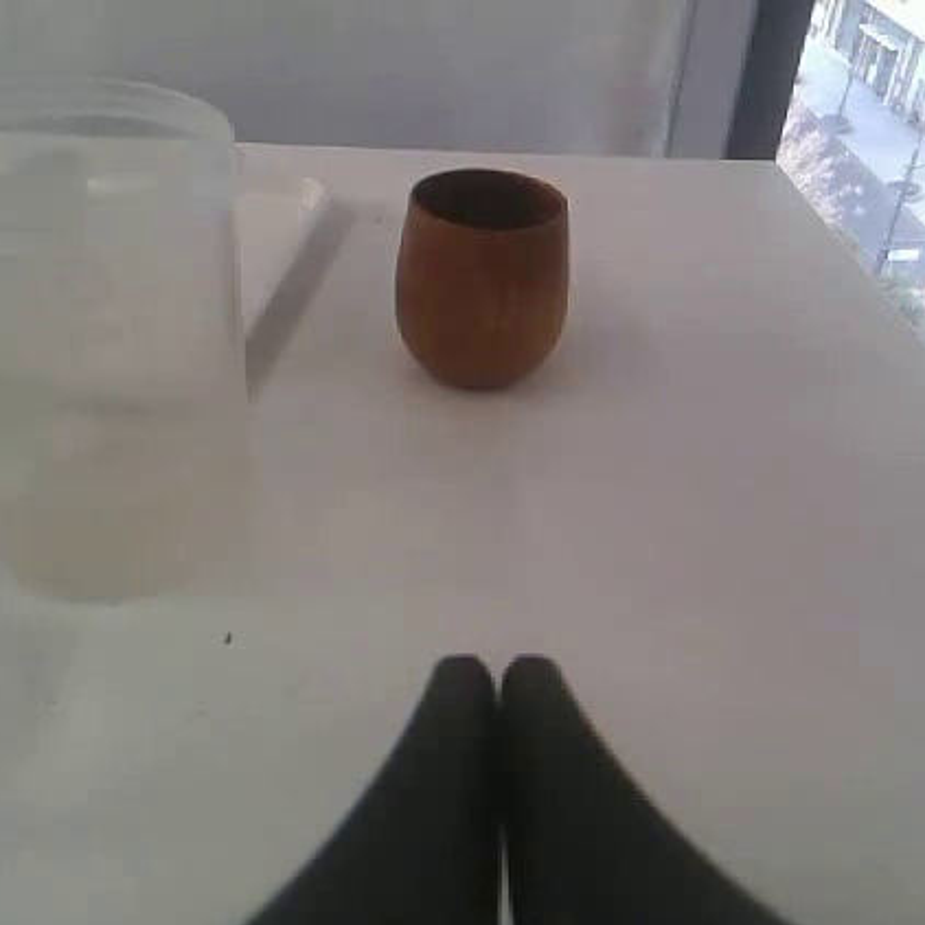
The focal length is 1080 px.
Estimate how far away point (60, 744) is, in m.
0.299
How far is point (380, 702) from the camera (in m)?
0.320
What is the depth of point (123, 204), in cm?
27.9
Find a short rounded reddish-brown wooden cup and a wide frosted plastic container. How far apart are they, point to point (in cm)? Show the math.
Short rounded reddish-brown wooden cup: at (478, 277), depth ~ 42.1 cm
Wide frosted plastic container: at (82, 329), depth ~ 27.9 cm
Difference in the image plane ~ 11.1 cm
Depth difference = 42.1 - 27.9 = 14.2 cm
Distance = sqrt(difference in the image plane**2 + depth difference**2) = sqrt(11.1**2 + 14.2**2) = 18.0 cm
